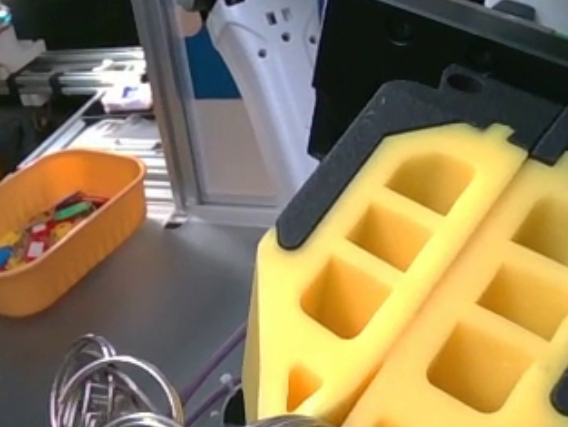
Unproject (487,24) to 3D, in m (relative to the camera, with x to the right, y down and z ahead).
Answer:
(0.035, -0.033, 0.133)

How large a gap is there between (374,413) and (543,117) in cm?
5.7

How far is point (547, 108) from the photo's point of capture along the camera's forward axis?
0.396 ft

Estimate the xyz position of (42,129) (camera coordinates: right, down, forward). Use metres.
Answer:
(-0.448, -0.156, 1.290)

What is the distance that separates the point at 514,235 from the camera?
0.343 feet

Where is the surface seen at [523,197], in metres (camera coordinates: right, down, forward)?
(0.034, -0.002, 0.108)

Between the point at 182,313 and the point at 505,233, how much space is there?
0.589m

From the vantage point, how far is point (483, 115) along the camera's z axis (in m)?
0.118

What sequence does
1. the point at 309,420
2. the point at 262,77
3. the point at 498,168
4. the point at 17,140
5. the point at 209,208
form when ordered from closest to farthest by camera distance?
the point at 309,420, the point at 498,168, the point at 262,77, the point at 209,208, the point at 17,140

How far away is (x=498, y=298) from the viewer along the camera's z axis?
0.104 meters

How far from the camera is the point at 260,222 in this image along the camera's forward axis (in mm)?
791

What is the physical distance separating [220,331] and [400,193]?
0.546m

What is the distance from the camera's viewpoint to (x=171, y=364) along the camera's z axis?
61.4cm

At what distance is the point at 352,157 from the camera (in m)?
0.114

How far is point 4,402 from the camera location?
1.922ft

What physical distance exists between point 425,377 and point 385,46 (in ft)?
0.232

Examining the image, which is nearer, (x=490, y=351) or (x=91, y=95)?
(x=490, y=351)

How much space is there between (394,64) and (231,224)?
661 mm

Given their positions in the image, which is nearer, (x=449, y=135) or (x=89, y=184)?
(x=449, y=135)

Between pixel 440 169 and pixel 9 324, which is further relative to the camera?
pixel 9 324

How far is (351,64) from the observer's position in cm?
14.8

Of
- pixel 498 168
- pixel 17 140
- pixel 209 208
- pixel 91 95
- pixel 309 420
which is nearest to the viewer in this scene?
pixel 309 420

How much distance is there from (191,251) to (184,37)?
0.224 meters
